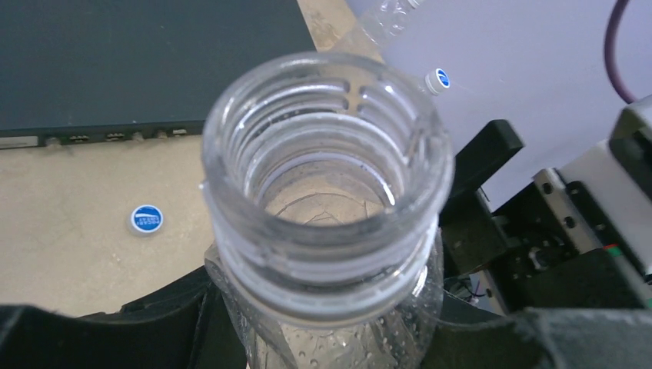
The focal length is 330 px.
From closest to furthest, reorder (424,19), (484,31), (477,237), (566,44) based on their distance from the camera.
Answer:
(477,237) → (566,44) → (484,31) → (424,19)

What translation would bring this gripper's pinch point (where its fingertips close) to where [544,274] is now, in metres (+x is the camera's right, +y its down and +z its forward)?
(0.123, 0.023, 0.030)

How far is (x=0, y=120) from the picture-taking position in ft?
0.846

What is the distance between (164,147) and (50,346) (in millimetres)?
378

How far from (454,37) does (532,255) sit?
0.641 meters

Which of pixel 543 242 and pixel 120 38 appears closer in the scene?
pixel 543 242

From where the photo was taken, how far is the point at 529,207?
0.193m

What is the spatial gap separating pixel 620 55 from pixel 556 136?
172 mm

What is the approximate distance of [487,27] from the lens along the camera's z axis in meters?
0.660

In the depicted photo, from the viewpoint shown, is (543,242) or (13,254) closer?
(543,242)

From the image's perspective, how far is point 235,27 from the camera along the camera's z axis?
1.465 ft

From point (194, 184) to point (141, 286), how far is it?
0.122 m

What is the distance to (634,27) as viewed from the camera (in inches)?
21.54

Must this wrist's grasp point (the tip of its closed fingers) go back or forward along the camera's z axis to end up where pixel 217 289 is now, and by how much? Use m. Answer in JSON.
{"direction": "back", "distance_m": 0.062}

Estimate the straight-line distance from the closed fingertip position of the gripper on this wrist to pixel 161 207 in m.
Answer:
0.270

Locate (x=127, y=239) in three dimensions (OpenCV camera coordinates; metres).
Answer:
(-0.200, 0.053, 0.324)

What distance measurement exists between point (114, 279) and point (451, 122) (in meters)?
0.736

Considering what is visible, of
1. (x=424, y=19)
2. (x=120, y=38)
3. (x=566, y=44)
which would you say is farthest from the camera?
(x=424, y=19)

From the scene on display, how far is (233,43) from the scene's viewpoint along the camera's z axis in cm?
43.6

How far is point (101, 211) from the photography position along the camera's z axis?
0.318 metres

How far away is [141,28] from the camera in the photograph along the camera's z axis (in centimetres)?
35.9

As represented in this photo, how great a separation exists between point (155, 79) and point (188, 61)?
0.050 meters

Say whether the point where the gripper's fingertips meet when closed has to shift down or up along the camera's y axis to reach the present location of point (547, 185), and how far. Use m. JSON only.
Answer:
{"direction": "up", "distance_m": 0.025}

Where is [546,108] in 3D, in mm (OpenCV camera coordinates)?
(441, -159, 672)

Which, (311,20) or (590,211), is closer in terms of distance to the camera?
(590,211)

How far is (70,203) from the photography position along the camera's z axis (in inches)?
11.99

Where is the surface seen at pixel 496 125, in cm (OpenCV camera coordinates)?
(9.1, -3.3, 18.1)
